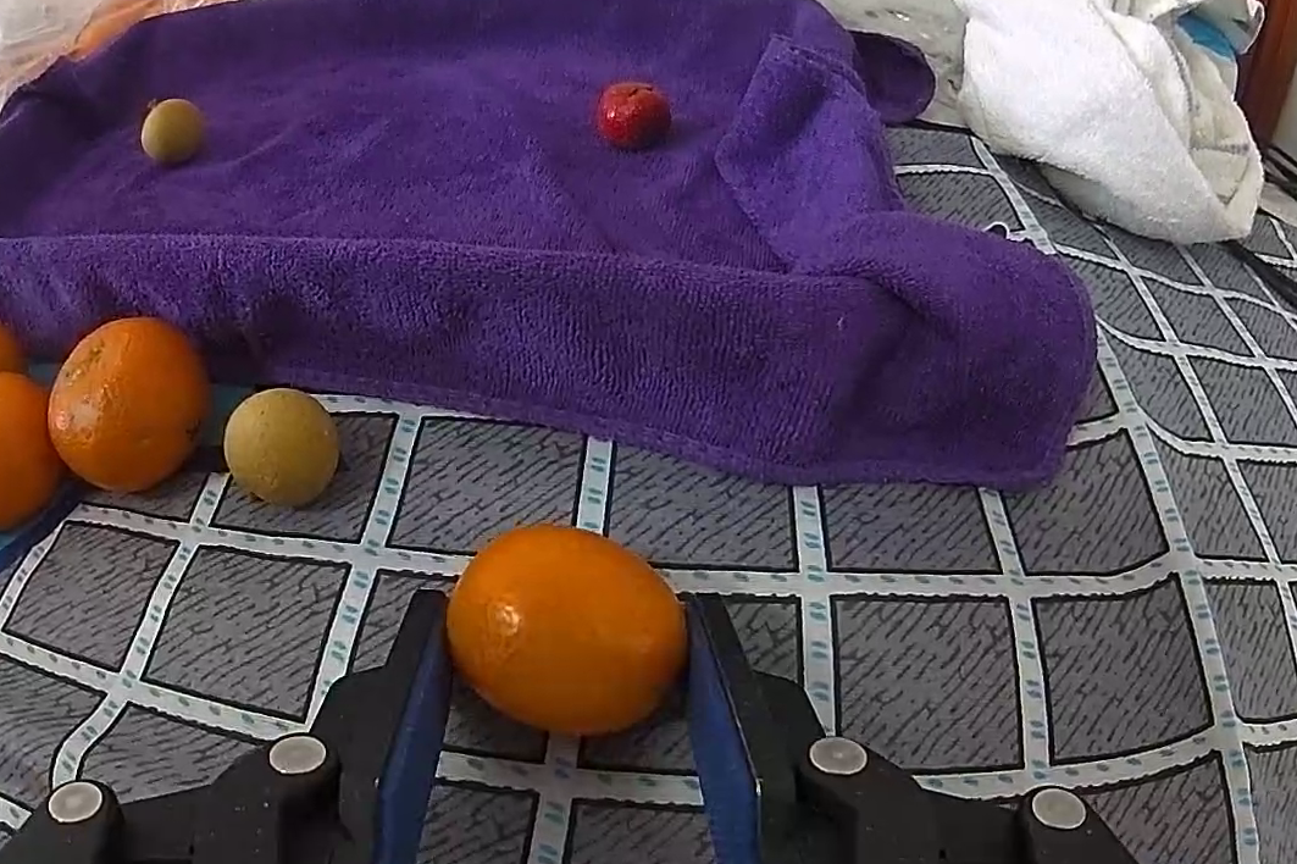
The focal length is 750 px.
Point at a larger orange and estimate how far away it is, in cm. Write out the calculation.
Location: (569, 635)
Opposite edges: (465, 571), (666, 692)
Size in pixels = sqrt((666 - 465)^2 + (692 - 571)^2) = 235 px
Actual size: about 3.5 cm
Depth = focal length * actual size / size in pixels = 750 * 3.5 / 235 = 11.2 cm
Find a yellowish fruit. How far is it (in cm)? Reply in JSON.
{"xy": [278, 442], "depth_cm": 14.1}
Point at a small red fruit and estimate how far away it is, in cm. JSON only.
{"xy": [630, 117], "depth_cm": 22.3}
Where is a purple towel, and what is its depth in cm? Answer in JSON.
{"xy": [400, 210], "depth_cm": 21.4}
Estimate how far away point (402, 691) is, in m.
0.09
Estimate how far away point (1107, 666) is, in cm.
11.1
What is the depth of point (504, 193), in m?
0.21
